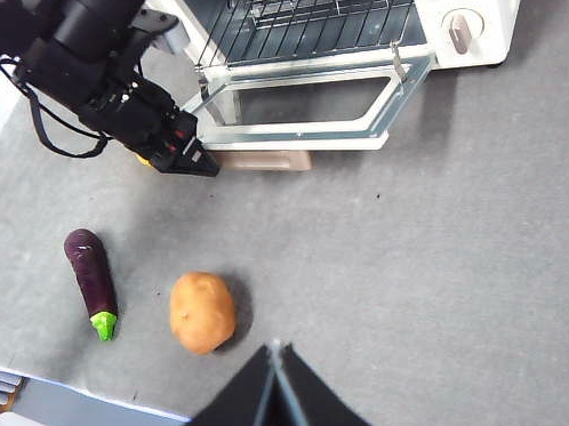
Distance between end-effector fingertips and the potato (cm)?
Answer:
36.8
